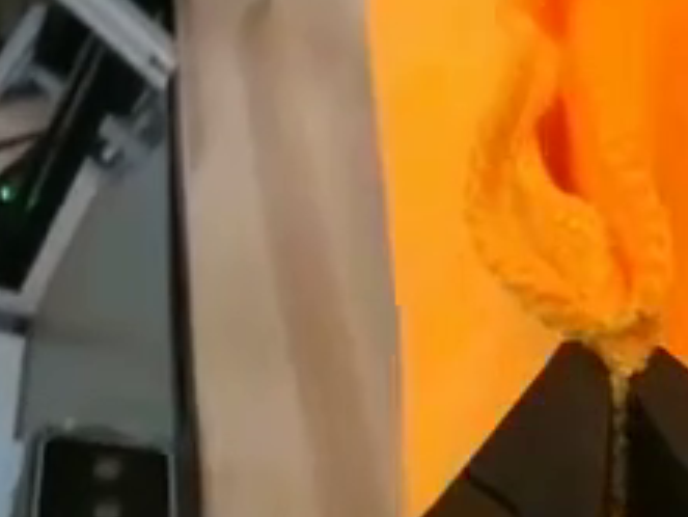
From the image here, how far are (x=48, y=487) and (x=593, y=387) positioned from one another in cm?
28.5

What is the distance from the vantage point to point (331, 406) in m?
0.32

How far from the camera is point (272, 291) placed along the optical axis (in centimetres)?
39.7

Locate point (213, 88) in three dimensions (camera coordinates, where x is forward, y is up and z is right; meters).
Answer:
(0.578, 0.094, -0.069)

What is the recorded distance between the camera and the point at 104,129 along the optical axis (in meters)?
0.74

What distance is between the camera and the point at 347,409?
30.4 cm

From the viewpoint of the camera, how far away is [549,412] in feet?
0.28

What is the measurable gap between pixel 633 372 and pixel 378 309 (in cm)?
21.4

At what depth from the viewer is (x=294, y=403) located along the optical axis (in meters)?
0.34

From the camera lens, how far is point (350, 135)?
1.221ft

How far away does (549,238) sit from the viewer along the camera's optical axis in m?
0.11

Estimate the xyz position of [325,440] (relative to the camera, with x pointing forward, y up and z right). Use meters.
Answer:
(0.313, -0.055, -0.004)

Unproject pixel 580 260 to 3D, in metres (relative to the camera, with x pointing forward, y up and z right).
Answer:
(0.108, 0.000, 0.026)

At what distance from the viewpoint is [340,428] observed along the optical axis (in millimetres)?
304
